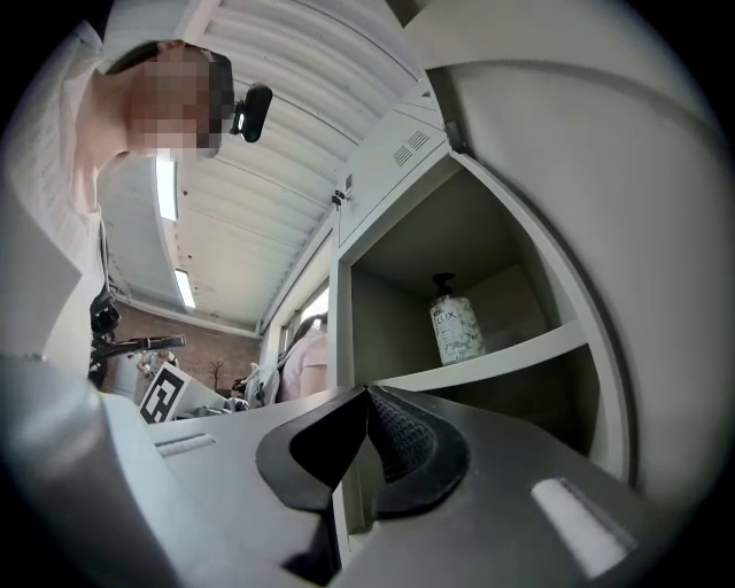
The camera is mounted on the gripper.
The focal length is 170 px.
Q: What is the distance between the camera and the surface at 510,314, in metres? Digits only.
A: 0.381
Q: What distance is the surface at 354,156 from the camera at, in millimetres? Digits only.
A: 466
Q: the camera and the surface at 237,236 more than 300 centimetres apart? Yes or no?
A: No
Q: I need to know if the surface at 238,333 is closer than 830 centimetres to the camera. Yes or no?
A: Yes
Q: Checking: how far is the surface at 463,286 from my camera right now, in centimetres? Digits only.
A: 48.3
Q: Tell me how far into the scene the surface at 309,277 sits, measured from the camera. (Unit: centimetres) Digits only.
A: 229.5
